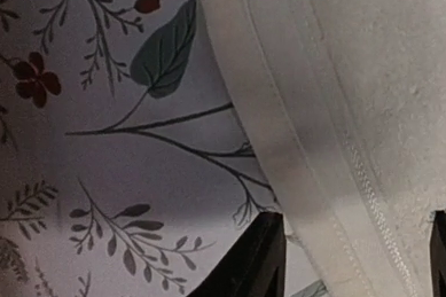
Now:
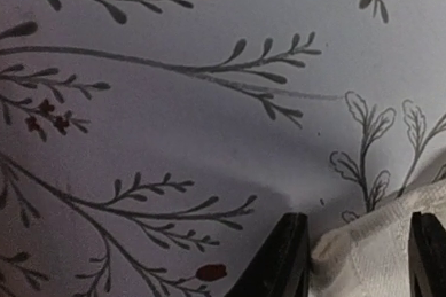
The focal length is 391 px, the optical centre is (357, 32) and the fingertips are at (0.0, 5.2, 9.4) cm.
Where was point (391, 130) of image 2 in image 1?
out of view
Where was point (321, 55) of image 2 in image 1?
out of view
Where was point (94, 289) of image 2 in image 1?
[51, 24]
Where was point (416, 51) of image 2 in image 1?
out of view
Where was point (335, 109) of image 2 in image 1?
out of view
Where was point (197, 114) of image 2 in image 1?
out of view
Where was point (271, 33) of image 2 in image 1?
out of view
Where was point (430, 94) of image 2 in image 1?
out of view
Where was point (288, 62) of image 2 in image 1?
out of view
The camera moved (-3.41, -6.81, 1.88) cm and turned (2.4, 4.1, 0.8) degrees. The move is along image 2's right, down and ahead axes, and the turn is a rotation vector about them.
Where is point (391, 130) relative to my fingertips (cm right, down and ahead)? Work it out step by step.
Match in image 1: out of view, so can't triangulate
Depth: about 10.5 cm
Right of the camera = (x - centre x) * depth / focal length = (391 - 357) * 10.5 / 391 = 0.9 cm
Down from the camera = (y - centre y) * depth / focal length = (130 - 32) * 10.5 / 391 = 2.6 cm
Offset = (right, down, depth) - fingertips = (0.9, 2.6, 10.5) - (0.0, 5.2, 9.4) = (0.9, -2.6, 1.1) cm
Between the fingers? no
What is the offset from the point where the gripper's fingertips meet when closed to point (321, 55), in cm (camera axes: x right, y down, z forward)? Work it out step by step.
Match in image 1: out of view, so can't triangulate
Depth: about 9.9 cm
Right of the camera = (x - centre x) * depth / focal length = (321 - 357) * 9.9 / 391 = -0.9 cm
Down from the camera = (y - centre y) * depth / focal length = (55 - 32) * 9.9 / 391 = 0.6 cm
Offset = (right, down, depth) - fingertips = (-0.9, 0.6, 9.9) - (0.0, 5.2, 9.4) = (-0.9, -4.6, 0.5) cm
Between the fingers? no
